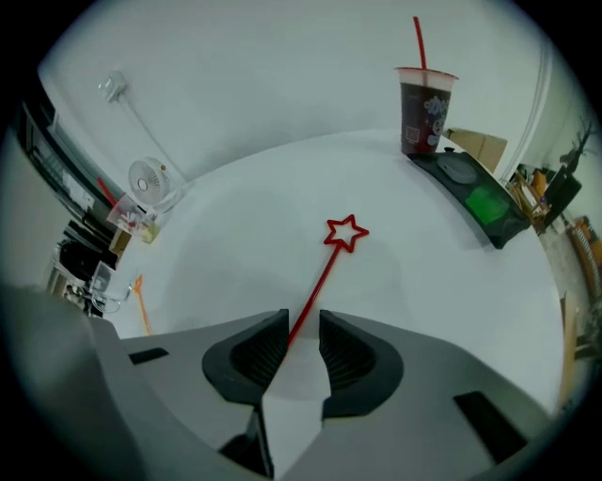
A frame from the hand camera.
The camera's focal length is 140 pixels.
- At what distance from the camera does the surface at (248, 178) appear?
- 26.4 centimetres
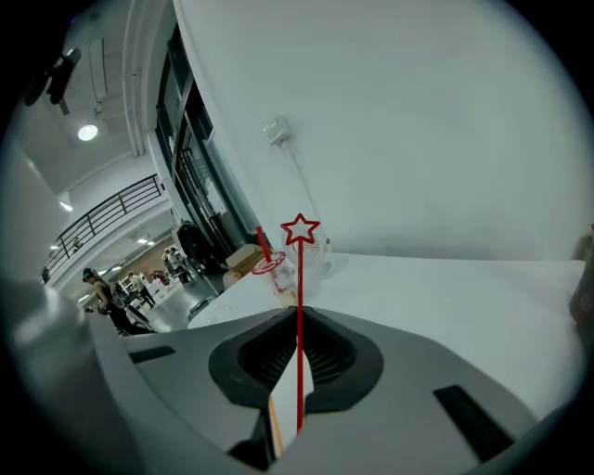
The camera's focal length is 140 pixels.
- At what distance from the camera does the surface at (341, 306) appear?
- 28.8 centimetres
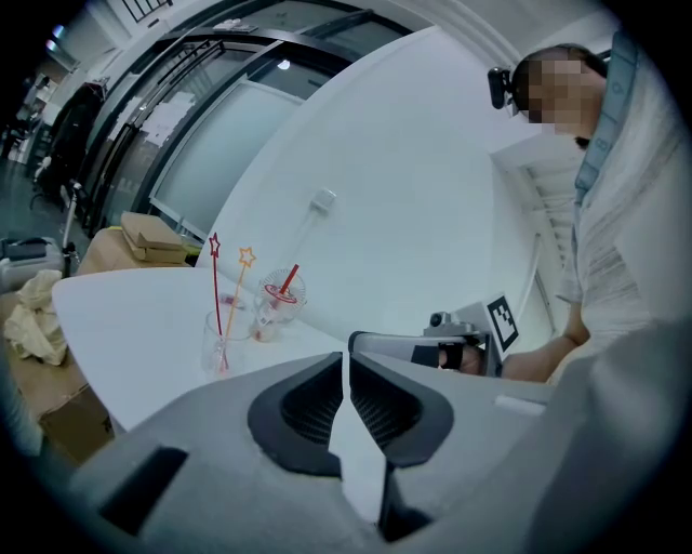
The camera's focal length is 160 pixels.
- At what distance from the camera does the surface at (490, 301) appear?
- 13.7 centimetres
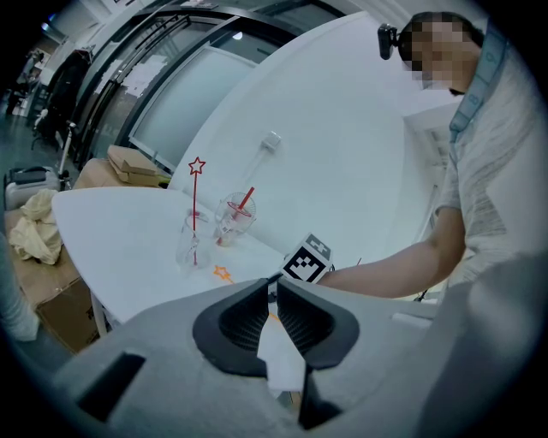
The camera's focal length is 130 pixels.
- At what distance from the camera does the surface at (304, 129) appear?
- 67.2 centimetres
